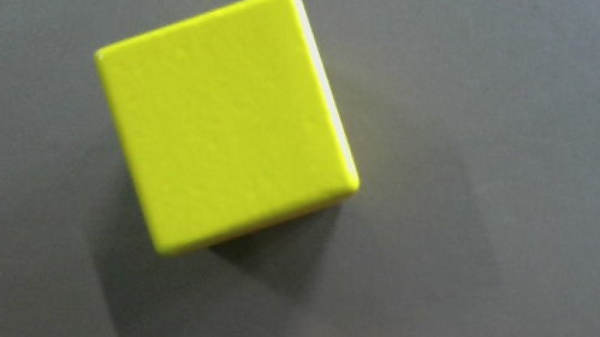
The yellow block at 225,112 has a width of 4.9 centimeters.
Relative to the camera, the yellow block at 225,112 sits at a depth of 12.7 centimeters.
